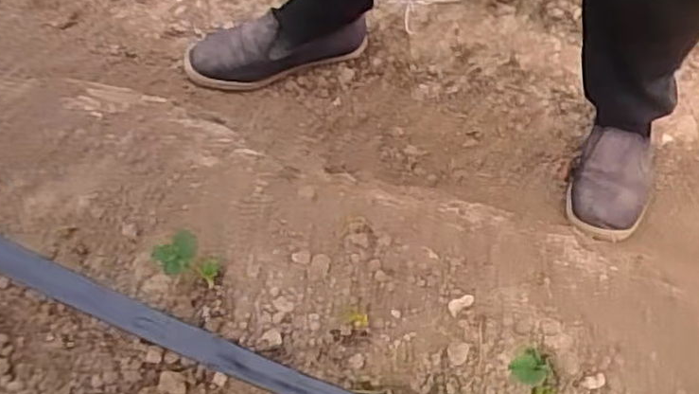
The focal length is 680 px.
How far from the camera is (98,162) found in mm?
711

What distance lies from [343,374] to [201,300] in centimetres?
14.1

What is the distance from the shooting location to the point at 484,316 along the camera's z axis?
58.9 centimetres

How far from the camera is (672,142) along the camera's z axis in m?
1.015

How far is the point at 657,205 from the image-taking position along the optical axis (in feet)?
3.137

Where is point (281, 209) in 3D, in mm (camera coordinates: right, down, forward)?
(-61, 15, 672)

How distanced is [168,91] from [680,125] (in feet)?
2.557

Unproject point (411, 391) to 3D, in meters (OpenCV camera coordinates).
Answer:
(0.055, 0.169, 0.569)

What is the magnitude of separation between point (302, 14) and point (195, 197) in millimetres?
459

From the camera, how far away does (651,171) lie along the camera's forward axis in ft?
3.252

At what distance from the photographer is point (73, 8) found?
1235 millimetres

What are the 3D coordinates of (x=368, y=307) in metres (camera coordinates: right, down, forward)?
(0.019, 0.099, 0.599)

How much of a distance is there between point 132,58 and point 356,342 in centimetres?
72.9

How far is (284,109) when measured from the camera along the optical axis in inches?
42.28

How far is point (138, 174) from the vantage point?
696 mm

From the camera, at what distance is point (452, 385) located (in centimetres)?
56.8

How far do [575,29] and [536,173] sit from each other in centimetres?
29.9
